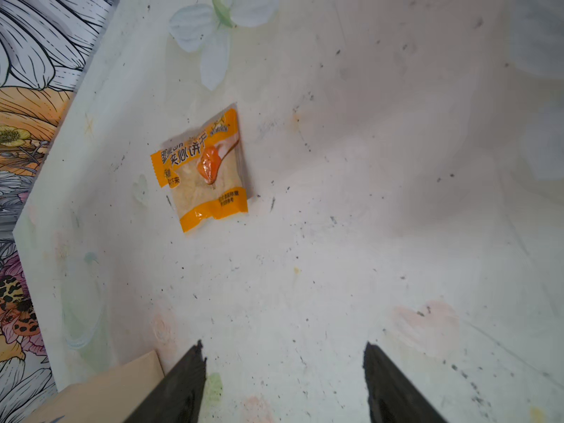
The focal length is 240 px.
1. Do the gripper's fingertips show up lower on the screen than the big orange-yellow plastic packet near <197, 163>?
Yes.
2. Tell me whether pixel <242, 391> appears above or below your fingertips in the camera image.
Below.
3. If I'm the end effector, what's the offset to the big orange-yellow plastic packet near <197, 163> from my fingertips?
Left: 6.8 cm / up: 4.2 cm / forward: 13.3 cm.
